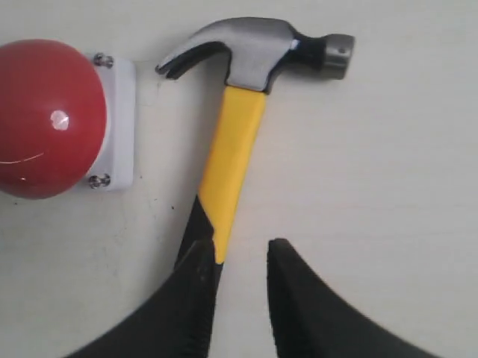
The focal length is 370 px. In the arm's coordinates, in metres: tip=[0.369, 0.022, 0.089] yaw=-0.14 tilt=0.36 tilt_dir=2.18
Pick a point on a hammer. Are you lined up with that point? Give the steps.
Hammer: at (261, 45)
Going straight down, the gripper lands at: (281, 203)
Error right in the image ≈ -0.012 m
Error up in the image ≈ 0.092 m
Image right, in the arm's axes = (cos(yaw), sin(yaw)) = (cos(-0.14), sin(-0.14)) = (0.990, -0.140)
Image up, in the arm's axes = (-sin(yaw), cos(yaw)) = (0.140, 0.990)
Move = error right * image right + error up * image up = -0.012 * (0.990, -0.140) + 0.092 * (0.140, 0.990) = (0.001, 0.093) m
Target = tip + move = (0.369, 0.022) + (0.001, 0.093) = (0.370, 0.115) m
Distance to move = sqrt(0.001^2 + 0.093^2) = 0.093 m
Lined up (within 0.02 m)? 0.093 >= 0.02, so no
